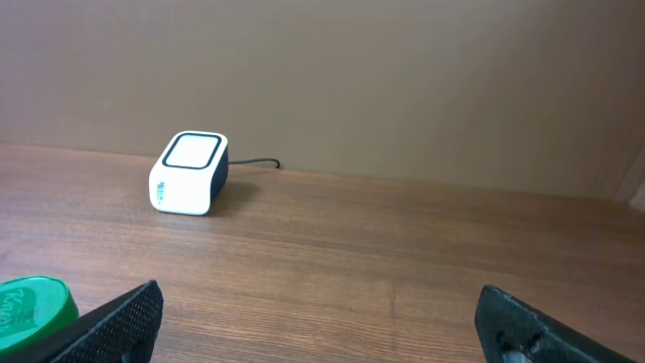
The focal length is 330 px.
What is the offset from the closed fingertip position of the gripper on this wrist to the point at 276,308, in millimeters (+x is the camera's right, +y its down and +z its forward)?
(-43, 94, 234)

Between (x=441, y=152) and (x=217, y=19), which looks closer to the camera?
(x=217, y=19)

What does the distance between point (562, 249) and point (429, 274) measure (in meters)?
0.226

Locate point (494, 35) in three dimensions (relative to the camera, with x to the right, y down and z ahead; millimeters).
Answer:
(279, -230, 517)

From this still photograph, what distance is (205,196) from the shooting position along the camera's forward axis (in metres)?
0.460

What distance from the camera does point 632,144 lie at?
57.2cm

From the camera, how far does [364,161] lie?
629mm

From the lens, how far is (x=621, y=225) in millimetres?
537

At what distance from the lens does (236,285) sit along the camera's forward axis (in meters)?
0.352

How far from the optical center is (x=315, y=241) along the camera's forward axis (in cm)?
43.6

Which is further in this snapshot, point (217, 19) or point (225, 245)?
point (217, 19)

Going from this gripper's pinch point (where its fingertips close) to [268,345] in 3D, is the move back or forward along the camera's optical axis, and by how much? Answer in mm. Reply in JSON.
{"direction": "forward", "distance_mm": 194}

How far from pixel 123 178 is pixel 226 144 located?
20.8 cm

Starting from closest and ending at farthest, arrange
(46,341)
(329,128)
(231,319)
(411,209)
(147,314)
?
(46,341), (147,314), (231,319), (411,209), (329,128)

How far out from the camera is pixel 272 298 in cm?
33.9

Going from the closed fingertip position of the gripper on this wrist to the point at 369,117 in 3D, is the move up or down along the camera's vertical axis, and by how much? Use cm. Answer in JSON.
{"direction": "up", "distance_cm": 14.8}

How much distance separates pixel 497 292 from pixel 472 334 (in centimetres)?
27.9

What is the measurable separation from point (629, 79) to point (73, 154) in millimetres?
1001

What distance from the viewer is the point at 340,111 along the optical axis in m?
0.590

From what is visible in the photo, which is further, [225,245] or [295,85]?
[295,85]

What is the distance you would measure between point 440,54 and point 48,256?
0.613m

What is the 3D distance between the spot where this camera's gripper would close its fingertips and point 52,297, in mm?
217

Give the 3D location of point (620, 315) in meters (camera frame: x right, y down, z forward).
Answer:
(0.327, 0.147, 0.353)

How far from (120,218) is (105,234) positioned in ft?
0.129

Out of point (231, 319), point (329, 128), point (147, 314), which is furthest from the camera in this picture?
point (329, 128)

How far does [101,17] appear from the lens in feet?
1.808

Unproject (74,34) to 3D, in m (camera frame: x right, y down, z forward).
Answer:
(-0.430, -0.255, 0.567)
